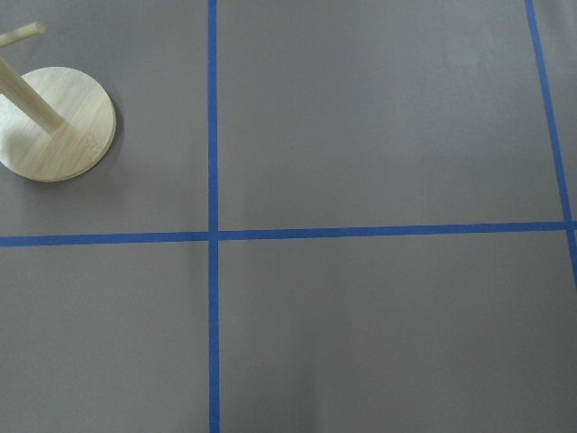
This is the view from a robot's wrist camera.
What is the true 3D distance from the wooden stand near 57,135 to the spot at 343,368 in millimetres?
376 millimetres
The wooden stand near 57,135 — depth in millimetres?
431 millimetres
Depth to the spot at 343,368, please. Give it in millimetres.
422 millimetres
